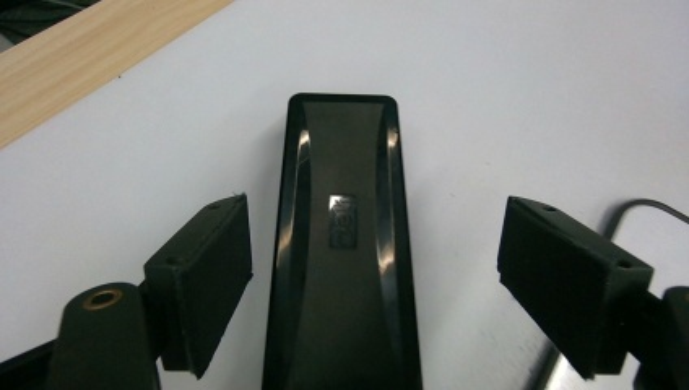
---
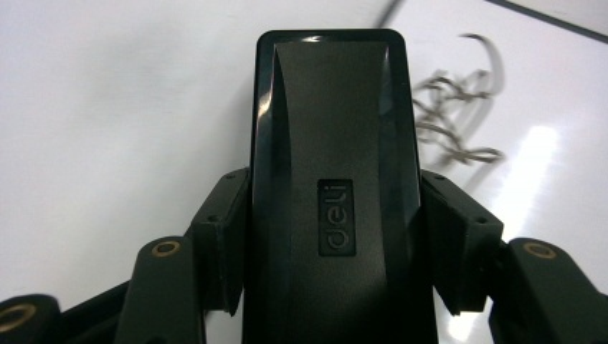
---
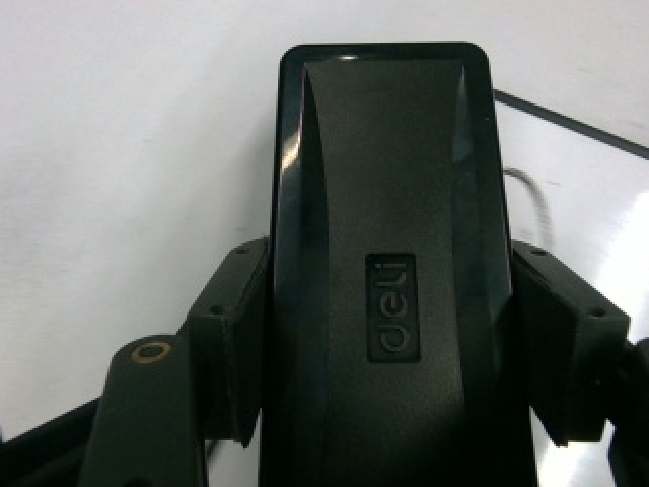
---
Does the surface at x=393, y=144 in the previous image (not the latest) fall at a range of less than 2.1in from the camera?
No.
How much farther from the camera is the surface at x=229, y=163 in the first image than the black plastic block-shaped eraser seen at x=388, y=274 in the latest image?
3.8in.
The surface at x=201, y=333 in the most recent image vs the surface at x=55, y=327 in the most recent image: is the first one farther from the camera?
No.
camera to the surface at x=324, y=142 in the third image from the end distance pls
Approx. 5.8in.
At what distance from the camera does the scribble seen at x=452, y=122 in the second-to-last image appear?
Approx. 4.8in.
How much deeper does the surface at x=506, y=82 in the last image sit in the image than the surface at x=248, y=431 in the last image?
Approx. 2.5in.
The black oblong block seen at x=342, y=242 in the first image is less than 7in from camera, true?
Yes.
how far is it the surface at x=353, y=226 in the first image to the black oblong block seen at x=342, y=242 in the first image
Approx. 0.3in.
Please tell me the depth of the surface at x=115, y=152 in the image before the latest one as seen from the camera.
Approx. 5.4in.
